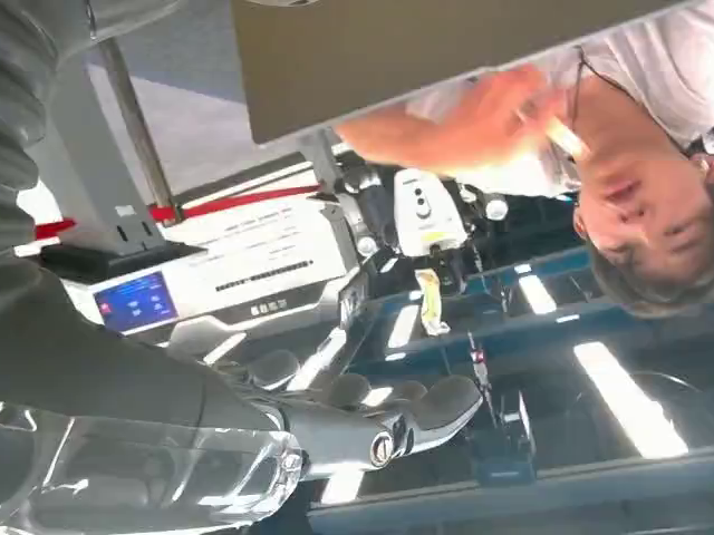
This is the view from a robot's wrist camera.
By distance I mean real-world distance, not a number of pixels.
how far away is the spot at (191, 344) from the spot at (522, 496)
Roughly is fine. 18 feet.
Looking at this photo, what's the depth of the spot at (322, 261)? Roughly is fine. 23 feet.
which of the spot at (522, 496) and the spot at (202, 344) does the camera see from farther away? The spot at (202, 344).
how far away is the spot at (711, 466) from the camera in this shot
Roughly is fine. 7 feet.
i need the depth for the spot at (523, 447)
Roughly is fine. 7 feet.
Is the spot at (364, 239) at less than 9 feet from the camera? Yes.
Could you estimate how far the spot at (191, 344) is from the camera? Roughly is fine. 22 feet.
